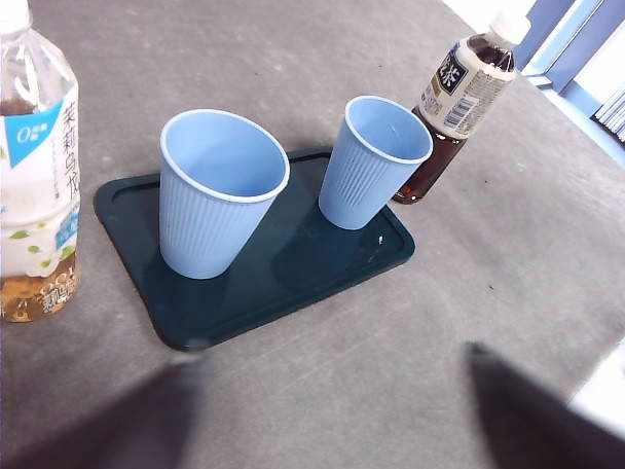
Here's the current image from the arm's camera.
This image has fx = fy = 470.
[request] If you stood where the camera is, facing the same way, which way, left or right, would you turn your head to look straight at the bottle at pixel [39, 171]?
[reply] left
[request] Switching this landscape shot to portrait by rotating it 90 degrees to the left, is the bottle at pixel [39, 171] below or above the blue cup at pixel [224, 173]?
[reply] below
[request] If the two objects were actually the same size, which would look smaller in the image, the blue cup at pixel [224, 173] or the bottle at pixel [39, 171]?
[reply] the blue cup
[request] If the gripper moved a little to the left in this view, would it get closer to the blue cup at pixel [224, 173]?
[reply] yes
